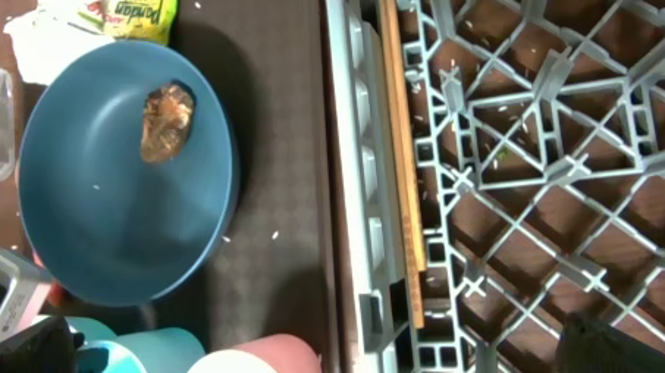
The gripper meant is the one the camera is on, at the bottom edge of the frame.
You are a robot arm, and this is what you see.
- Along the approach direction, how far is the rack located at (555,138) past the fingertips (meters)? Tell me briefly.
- About 0.206 metres, forward only.
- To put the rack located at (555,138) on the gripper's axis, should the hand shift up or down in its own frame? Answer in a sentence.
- The gripper should go down.
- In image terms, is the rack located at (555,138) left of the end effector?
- No.
